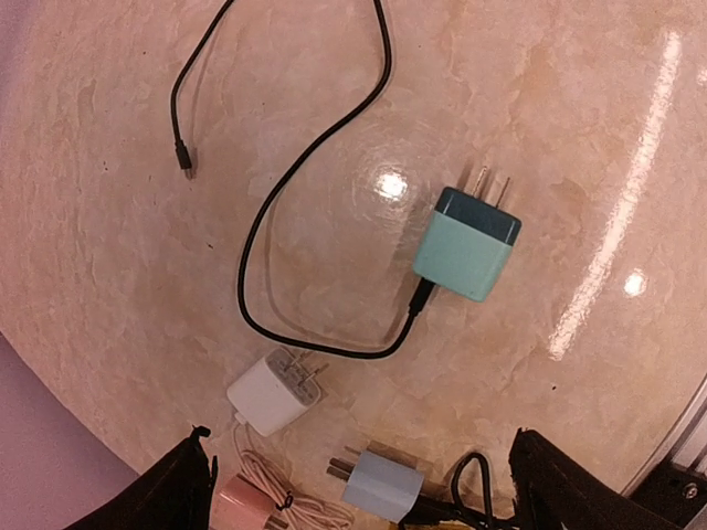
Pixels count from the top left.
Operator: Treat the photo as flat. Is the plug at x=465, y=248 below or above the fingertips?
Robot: above
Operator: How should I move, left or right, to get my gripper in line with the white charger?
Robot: left
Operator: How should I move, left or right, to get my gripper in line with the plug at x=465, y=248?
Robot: right
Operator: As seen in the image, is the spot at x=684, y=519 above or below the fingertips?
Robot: below
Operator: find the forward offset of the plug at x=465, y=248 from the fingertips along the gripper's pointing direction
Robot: roughly 9.8 cm
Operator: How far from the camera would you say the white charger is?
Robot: roughly 21.7 cm
